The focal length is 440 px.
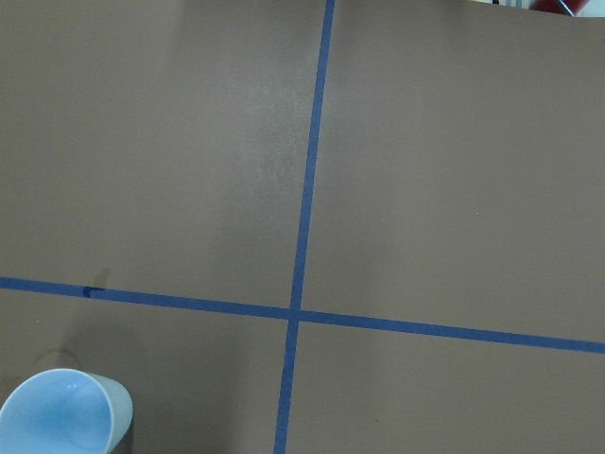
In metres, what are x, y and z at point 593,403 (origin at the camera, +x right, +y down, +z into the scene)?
(0.271, 0.166, 0.404)

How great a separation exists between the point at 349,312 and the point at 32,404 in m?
0.263

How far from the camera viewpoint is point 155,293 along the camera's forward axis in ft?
1.308

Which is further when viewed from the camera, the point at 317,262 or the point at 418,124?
the point at 418,124

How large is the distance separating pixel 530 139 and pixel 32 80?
532 millimetres

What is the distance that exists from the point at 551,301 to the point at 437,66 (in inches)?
11.00

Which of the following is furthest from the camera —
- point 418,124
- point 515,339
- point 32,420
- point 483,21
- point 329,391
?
point 483,21

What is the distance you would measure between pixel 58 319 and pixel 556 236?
48.7cm

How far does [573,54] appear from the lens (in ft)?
1.699

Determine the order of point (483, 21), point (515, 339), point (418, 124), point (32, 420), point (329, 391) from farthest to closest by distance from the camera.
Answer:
point (483, 21) > point (418, 124) > point (515, 339) > point (329, 391) > point (32, 420)

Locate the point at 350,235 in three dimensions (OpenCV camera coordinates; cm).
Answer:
(4.7, 0.9, 43.0)

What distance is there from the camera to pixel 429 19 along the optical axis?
515mm

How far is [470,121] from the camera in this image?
47.8cm

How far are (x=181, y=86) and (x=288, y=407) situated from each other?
336mm

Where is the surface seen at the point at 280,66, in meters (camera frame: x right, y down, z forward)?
(-0.025, -0.174, 0.478)

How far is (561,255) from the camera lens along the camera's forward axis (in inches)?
17.44

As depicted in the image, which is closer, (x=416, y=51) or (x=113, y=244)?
(x=113, y=244)

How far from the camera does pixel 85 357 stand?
0.379 metres

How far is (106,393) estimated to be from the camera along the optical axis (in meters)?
0.302

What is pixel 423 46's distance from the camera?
19.77 inches

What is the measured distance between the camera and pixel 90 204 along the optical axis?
0.416m

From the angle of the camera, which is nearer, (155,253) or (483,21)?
(155,253)

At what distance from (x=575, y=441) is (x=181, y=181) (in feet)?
1.441
